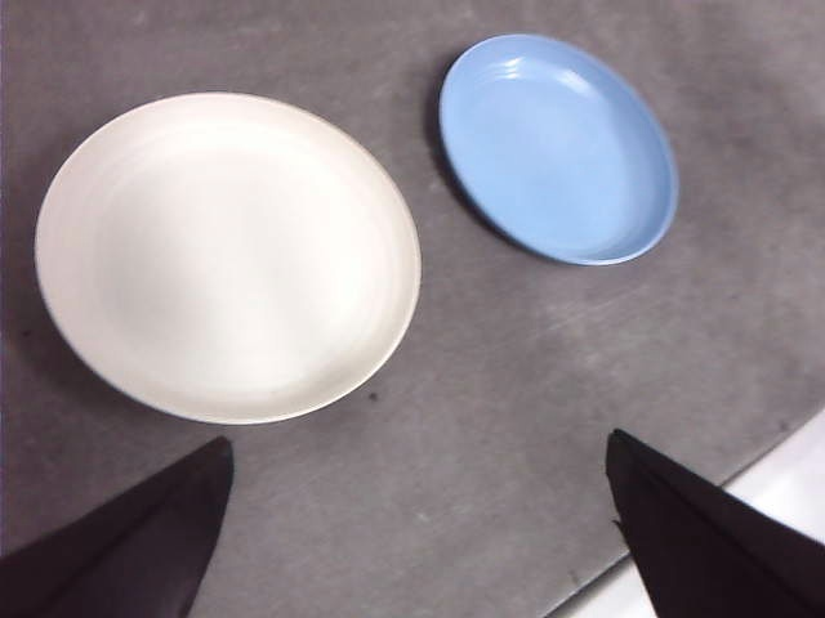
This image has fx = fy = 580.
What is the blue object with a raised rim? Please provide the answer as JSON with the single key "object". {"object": "plate"}
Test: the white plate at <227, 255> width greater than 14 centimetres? yes
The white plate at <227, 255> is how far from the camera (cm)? Roughly 34.6 centimetres from the viewpoint.
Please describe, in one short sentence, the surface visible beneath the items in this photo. The items rest on a flat, grey, slightly mottled surface.
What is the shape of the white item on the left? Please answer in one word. Round
